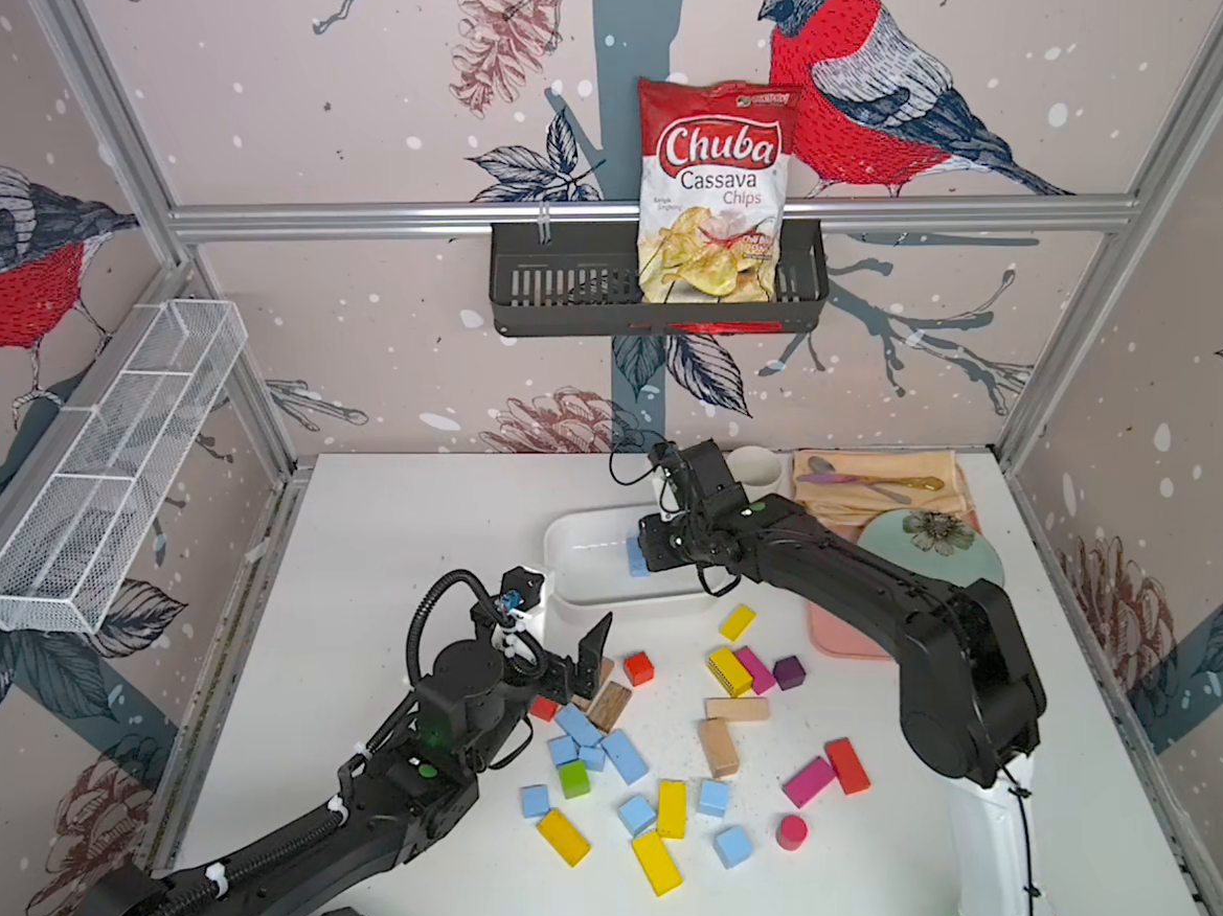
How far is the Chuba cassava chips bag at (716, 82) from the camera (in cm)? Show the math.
Real span ≈ 17.1 cm
Endpoints: (639, 78), (793, 85)
Span in the image = √((793 − 639)² + (85 − 78)²) = 154 px
Focal length ≈ 760 px
Distance from the camera = focal length × real span / span in the image = 760 × 17.1 / 154 = 84.4 cm
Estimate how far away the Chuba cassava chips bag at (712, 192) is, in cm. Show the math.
Real span ≈ 16.6 cm
Endpoints: (639, 190), (785, 193)
Span in the image = √((785 − 639)² + (193 − 190)²) = 146 px
Distance from the camera = focal length × real span / span in the image = 760 × 16.6 / 146 = 86.4 cm
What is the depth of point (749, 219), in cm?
86.3
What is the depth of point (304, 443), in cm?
124.3
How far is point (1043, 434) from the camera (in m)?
1.188
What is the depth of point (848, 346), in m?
1.122
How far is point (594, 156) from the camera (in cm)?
91.6
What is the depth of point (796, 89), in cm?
85.3
